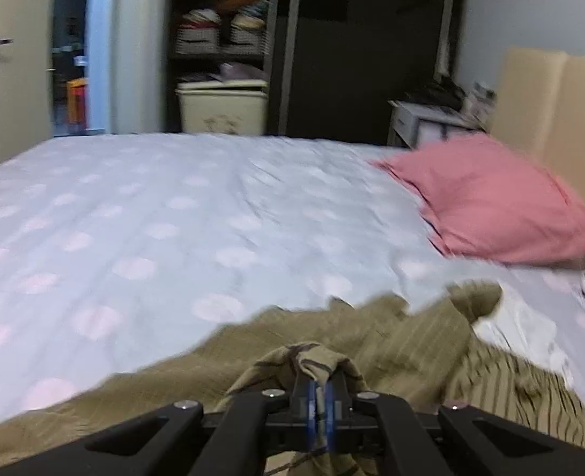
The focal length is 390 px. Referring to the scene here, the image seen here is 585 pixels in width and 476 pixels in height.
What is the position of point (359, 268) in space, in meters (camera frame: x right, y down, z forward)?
(0.119, 0.053, 0.712)

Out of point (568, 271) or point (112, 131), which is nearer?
point (568, 271)

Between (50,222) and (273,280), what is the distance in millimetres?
554

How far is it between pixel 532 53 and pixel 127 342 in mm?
1541

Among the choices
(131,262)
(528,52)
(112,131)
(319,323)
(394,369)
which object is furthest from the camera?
(112,131)

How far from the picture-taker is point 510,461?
0.188ft

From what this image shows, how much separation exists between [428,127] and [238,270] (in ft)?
4.32

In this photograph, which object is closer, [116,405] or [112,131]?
[116,405]

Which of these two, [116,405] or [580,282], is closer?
[116,405]

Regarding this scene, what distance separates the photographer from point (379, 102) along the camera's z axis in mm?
2311

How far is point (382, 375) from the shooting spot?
0.36m

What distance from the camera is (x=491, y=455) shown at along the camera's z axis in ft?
0.20

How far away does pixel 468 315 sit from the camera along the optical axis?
417 mm

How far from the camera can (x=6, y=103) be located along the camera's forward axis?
181.9 cm

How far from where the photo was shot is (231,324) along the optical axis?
50.4 centimetres

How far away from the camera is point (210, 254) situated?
2.360 ft

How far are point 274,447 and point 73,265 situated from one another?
68.0 cm

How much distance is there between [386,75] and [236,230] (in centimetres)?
185.2

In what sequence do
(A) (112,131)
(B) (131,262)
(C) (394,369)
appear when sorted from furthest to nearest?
(A) (112,131) > (B) (131,262) > (C) (394,369)

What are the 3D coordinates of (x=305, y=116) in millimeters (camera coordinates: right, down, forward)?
(73, -743, 2393)

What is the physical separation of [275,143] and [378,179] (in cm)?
47.2

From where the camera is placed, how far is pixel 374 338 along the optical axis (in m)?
0.40

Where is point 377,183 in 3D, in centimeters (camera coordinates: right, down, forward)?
(24.7, -16.3, 115.7)
